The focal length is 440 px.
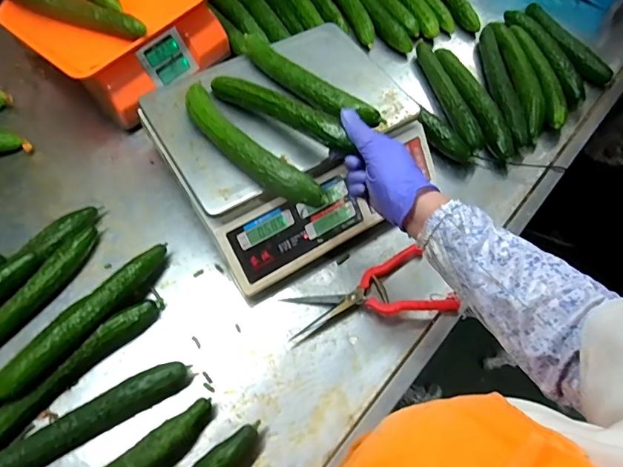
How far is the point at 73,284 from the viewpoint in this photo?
59.3cm

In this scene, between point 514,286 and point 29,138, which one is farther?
point 29,138

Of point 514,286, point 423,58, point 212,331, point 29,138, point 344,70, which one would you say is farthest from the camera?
point 423,58

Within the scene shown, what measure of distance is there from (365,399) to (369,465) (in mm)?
292

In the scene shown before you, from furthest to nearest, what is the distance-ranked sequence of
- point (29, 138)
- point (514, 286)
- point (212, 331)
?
point (29, 138), point (212, 331), point (514, 286)

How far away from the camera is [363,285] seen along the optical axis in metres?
0.60

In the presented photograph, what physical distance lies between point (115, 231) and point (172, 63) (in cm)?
29.0

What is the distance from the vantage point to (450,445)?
235mm

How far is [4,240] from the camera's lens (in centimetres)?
61.2

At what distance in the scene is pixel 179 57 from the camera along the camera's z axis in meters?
0.71

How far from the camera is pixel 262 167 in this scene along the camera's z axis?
50.5 cm

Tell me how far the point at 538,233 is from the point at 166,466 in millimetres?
1444

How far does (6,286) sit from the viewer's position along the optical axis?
0.53 metres

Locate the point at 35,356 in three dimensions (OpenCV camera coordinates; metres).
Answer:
(-0.306, 0.137, 0.486)

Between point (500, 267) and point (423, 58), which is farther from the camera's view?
point (423, 58)

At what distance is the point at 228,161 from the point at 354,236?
0.20m

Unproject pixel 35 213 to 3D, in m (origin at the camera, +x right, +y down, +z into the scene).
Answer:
(-0.399, -0.028, 0.634)

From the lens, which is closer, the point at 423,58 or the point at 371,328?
the point at 371,328

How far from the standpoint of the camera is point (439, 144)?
69.8 cm

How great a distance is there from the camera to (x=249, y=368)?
1.803 ft

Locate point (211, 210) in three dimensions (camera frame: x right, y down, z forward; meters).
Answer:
(-0.119, -0.027, 0.519)

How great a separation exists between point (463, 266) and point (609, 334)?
0.444 ft

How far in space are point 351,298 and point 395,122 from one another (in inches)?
9.59
